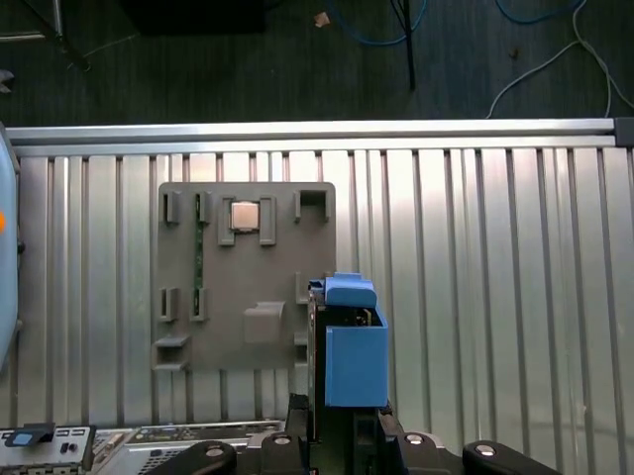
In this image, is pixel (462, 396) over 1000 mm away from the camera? No.
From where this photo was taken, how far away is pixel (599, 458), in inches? Pixel (599, 458) sits about 18.4 in away.
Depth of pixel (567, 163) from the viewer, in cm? Around 48.7 cm.
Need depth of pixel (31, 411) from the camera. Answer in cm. It's roughly 43.9 cm from the lens.
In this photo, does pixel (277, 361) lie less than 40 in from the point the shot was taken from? Yes.
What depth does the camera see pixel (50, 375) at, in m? 0.442 m, roughly.
